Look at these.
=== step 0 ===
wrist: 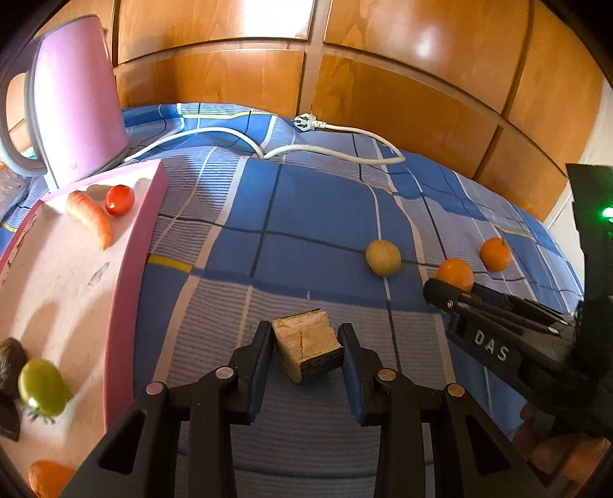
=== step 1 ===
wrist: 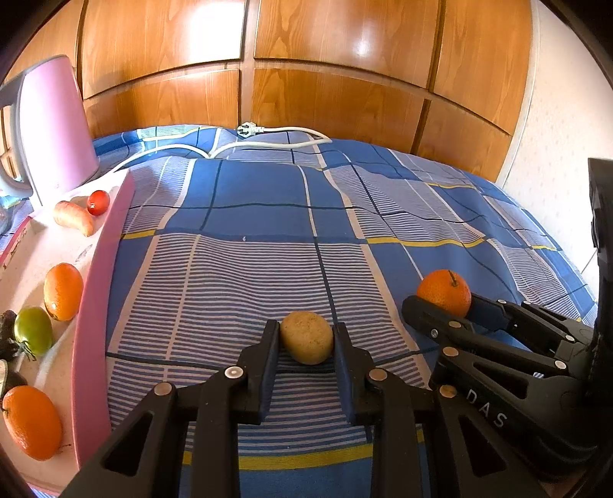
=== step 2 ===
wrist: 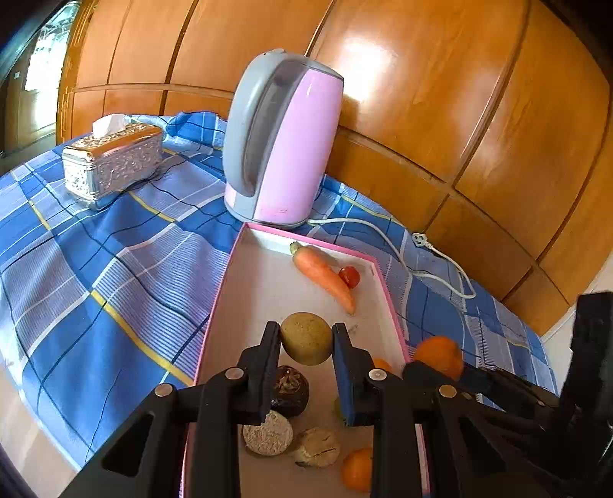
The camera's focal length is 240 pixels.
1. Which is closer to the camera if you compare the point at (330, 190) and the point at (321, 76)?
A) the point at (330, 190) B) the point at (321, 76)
B)
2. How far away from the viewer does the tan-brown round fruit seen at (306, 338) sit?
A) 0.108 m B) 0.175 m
A)
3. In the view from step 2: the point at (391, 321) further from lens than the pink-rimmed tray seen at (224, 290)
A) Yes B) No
A)
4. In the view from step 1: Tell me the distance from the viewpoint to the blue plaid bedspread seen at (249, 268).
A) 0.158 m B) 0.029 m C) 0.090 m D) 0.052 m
A)
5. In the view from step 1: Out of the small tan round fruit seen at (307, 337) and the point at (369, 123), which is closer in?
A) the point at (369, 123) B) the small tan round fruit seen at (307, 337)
B)
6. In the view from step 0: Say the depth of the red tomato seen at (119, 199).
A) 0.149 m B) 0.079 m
A)
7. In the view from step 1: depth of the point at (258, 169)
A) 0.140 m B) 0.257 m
B)
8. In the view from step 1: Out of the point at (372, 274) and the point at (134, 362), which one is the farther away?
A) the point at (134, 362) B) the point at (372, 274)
B)
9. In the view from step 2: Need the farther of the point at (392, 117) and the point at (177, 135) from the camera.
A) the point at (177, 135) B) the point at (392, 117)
A)
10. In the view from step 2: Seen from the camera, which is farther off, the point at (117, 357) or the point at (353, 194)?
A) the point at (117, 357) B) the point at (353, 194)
B)
